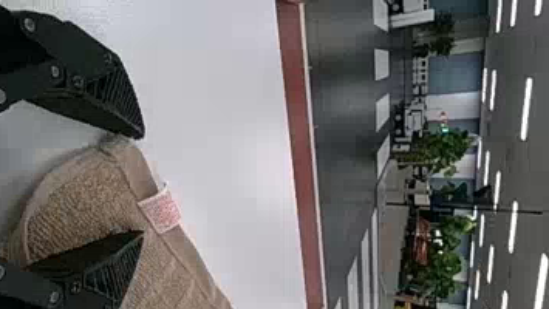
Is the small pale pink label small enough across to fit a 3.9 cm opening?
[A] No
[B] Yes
B
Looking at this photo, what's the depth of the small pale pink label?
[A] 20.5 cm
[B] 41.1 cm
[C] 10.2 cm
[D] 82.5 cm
A
